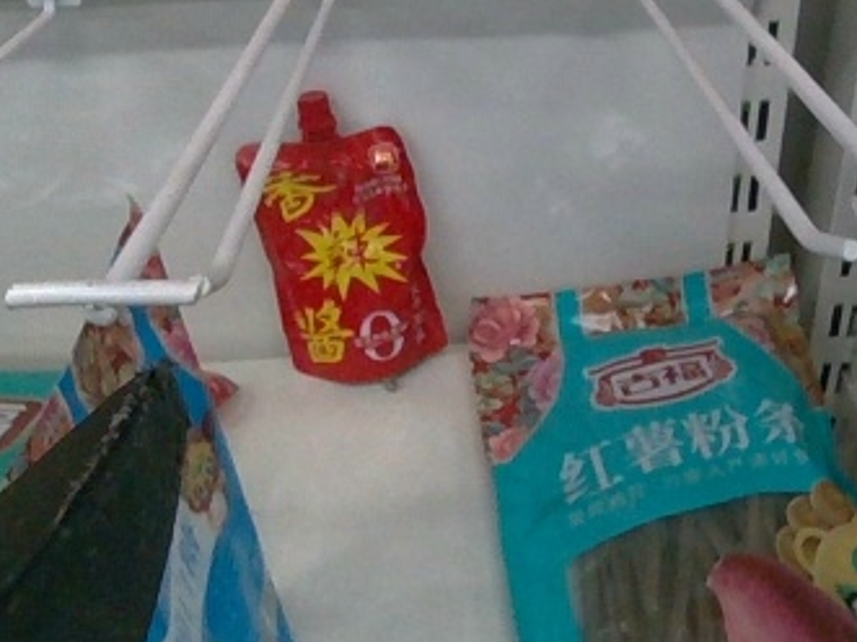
What's the camera depth reading for the teal snack bag seen at 723,617?
(a) 5.8 cm (b) 11.2 cm (c) 42.2 cm (d) 21.8 cm
Answer:
c
From the wrist camera, does the teal snack bag seen at 723,617 show up left or right of the gripper?
(a) right (b) left
Answer:
a
